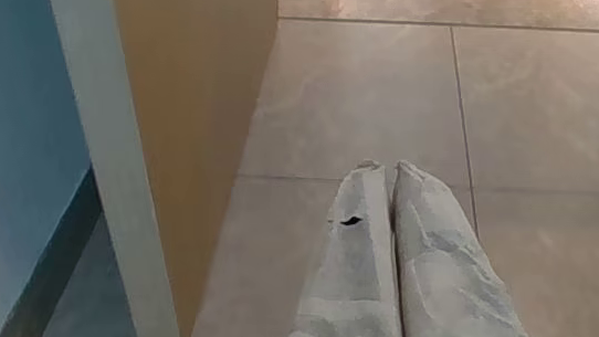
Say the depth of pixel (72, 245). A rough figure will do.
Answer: 1.09 m from the camera.
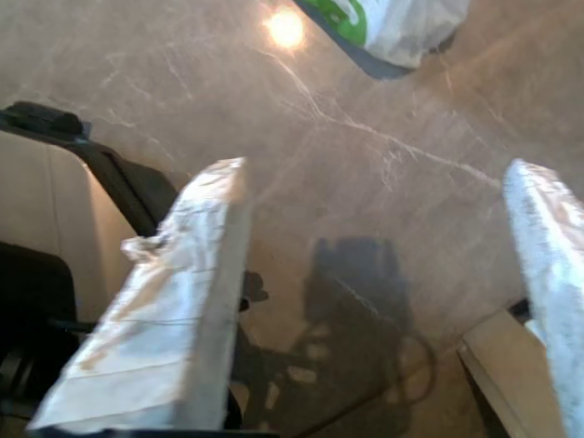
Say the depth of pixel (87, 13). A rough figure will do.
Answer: 0.69 m from the camera.
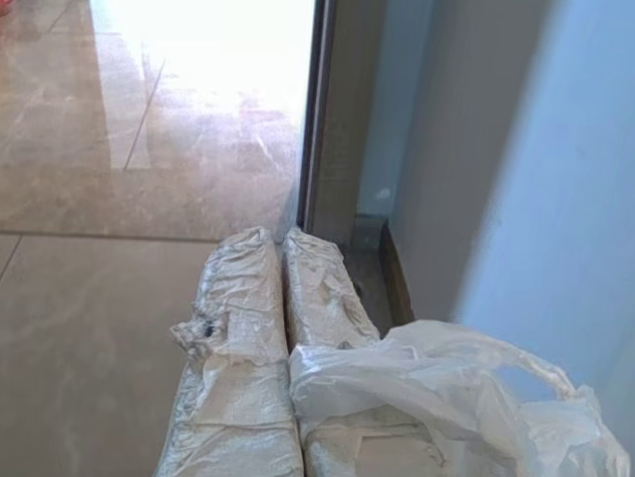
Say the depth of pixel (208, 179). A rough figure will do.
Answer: 1.42 m from the camera.
